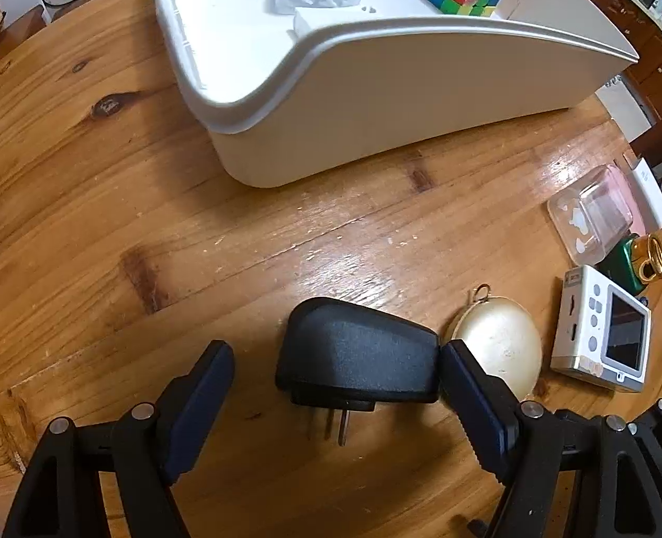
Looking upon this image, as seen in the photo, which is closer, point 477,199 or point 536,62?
point 536,62

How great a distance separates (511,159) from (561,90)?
63 millimetres

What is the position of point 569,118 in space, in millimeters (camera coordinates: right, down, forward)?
(195, -122, 188)

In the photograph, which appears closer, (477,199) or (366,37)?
(366,37)

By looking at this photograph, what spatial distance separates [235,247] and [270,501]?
0.354ft

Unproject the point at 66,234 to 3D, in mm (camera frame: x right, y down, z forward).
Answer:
(-129, -16, 117)

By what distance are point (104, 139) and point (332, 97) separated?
0.132 m

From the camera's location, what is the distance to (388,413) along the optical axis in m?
0.122

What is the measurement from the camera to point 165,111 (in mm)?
138

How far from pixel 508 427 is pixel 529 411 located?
1.0cm

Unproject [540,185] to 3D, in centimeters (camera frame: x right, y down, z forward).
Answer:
(12.8, -5.0, 16.2)

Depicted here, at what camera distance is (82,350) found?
108 millimetres

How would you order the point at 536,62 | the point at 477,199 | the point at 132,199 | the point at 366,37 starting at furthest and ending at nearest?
the point at 477,199 > the point at 132,199 > the point at 536,62 > the point at 366,37

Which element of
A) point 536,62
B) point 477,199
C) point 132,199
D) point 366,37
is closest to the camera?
point 366,37

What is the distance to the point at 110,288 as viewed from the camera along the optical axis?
116 millimetres

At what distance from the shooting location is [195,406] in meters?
0.080

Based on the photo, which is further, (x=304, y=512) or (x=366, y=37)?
(x=304, y=512)

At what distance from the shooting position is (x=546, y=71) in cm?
10.6

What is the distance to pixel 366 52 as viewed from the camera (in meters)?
0.066

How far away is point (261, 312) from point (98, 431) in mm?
77

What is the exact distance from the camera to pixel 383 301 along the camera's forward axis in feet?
0.433

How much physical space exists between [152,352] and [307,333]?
66 mm

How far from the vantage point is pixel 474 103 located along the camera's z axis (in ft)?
0.402
